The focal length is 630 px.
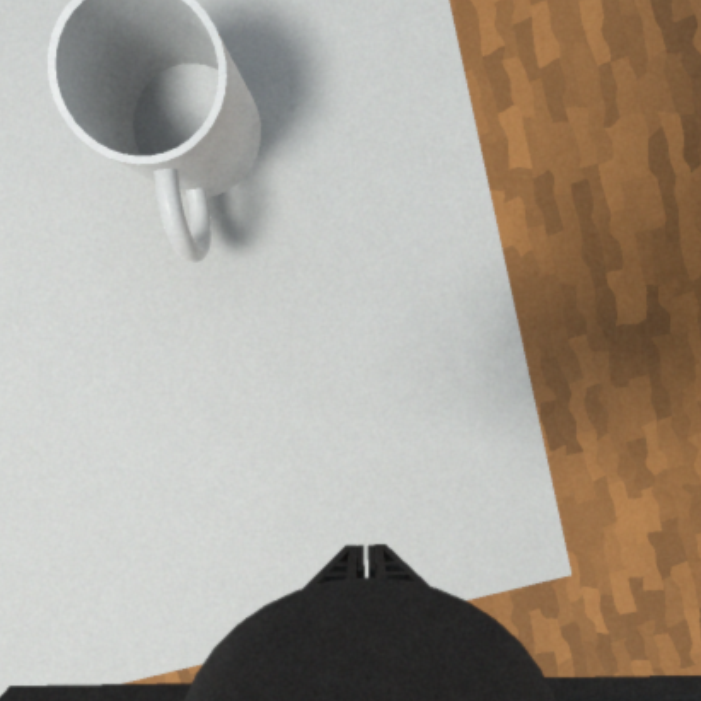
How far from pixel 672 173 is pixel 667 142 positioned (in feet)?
0.05

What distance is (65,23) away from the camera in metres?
0.25

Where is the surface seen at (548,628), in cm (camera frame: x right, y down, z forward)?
(11.9, 16.8, 36.4)

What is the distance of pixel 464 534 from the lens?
35.9 cm

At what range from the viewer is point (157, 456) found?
14.04 inches

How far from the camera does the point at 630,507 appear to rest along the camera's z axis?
35.7 centimetres

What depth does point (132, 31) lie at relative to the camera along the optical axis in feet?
0.94

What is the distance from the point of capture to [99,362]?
0.35 meters

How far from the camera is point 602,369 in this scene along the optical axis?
1.147 ft

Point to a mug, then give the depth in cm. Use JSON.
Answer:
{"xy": [156, 96], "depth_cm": 33.5}

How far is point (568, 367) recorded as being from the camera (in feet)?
1.15

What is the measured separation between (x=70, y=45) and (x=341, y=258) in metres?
0.15

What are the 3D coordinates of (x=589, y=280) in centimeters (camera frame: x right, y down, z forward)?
(13.1, -3.8, 34.5)

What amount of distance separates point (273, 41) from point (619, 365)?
25.4 cm
